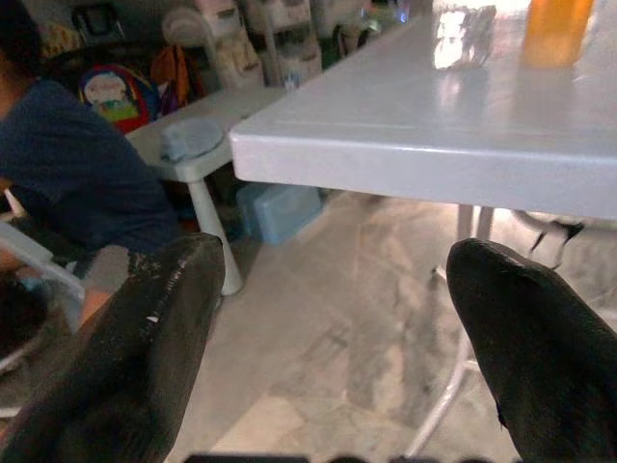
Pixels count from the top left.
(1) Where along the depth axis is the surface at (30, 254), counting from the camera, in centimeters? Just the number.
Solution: 76.1
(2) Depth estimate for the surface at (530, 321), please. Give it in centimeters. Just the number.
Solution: 6.8
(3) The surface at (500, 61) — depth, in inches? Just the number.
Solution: 16.2
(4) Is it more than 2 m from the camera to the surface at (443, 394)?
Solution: no
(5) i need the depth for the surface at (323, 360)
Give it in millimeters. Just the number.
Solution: 1012
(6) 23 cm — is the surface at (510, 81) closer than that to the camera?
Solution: no
